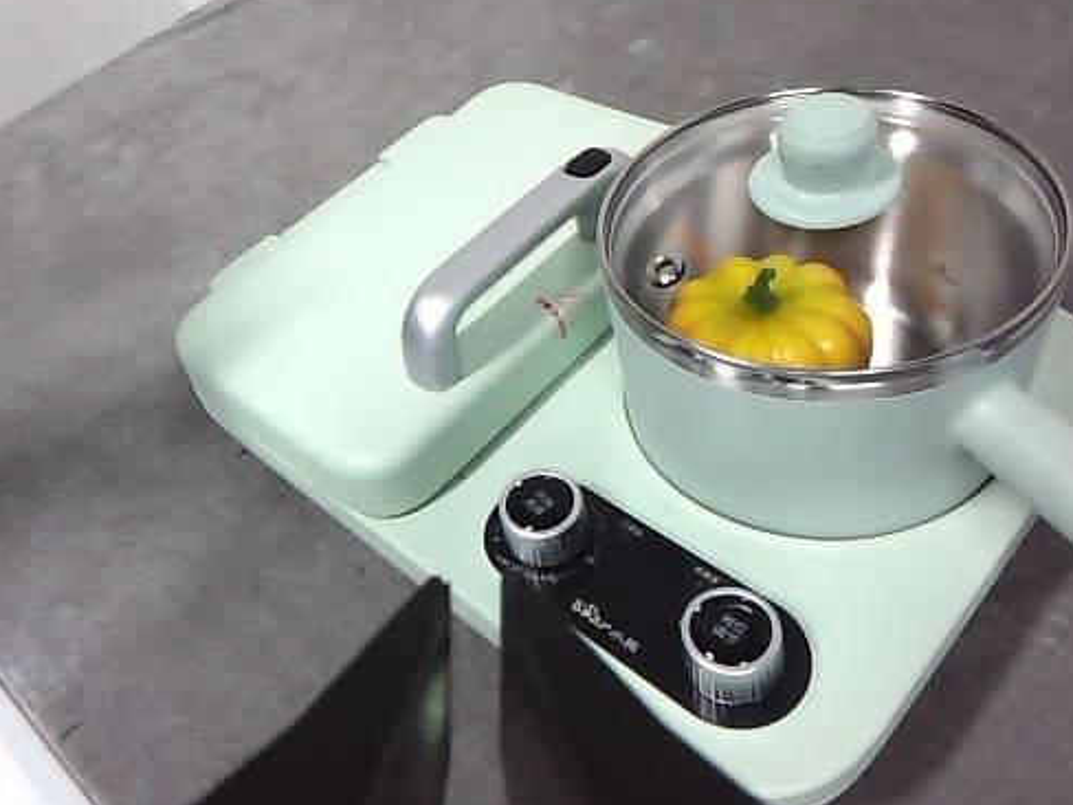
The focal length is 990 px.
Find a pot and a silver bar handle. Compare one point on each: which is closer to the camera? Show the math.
Pot: at (944, 221), depth ≈ 36.4 cm
Silver bar handle: at (572, 192), depth ≈ 42.2 cm
Depths: 36.4 < 42.2
Closer to the camera: pot
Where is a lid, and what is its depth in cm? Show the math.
Pixel: (856, 166)
Edges: (836, 91), (836, 390)
Size in the image = 390 − 91 = 299 px
True size ≈ 10.1 cm
Distance = focal length × true size ÷ size in the image = 990 × 10.1 ÷ 299 = 33.4 cm
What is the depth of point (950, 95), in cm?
61.3
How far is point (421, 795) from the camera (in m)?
0.095
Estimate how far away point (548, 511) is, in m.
0.374
